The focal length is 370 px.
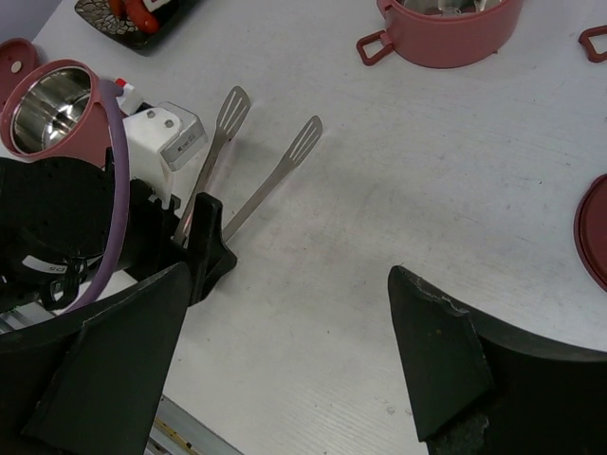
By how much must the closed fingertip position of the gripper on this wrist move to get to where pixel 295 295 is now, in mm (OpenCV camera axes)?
(-2, 46, 224)

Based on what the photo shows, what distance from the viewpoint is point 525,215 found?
33.9 cm

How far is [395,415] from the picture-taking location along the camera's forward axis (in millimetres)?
317

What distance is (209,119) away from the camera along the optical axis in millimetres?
474

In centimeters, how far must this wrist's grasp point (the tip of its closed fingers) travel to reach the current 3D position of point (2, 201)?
13.6

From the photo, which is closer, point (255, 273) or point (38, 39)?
point (255, 273)

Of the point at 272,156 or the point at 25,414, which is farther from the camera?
the point at 272,156

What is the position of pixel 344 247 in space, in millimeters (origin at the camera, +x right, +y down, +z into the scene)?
(41, 15, 375)

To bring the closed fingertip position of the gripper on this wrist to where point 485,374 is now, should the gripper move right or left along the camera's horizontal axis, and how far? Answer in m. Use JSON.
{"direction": "right", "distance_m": 0.042}

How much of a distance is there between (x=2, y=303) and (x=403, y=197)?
0.330 meters

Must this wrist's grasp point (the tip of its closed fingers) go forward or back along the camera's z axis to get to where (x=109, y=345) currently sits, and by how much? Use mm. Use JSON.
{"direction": "back", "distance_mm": 60}

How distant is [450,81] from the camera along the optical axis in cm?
40.2

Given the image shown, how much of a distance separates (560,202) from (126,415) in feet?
1.232

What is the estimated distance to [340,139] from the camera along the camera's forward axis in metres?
0.415

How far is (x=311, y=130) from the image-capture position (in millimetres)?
428

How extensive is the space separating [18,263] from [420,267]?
0.999 feet

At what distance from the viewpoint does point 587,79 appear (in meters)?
0.363

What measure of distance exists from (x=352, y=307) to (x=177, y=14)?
0.486 metres

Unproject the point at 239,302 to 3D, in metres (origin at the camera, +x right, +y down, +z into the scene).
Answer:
(-0.067, 0.073, 0.386)

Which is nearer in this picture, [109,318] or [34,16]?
[109,318]

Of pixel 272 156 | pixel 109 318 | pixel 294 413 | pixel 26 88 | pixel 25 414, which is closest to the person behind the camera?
pixel 25 414

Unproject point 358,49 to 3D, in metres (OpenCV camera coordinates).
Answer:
(0.065, -0.220, 0.443)

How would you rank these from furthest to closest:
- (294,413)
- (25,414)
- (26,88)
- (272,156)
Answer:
(26,88), (272,156), (294,413), (25,414)

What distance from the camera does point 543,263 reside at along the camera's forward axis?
0.323m

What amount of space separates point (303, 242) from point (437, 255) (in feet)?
0.438

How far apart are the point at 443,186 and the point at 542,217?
0.298ft

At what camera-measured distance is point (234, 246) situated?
408mm
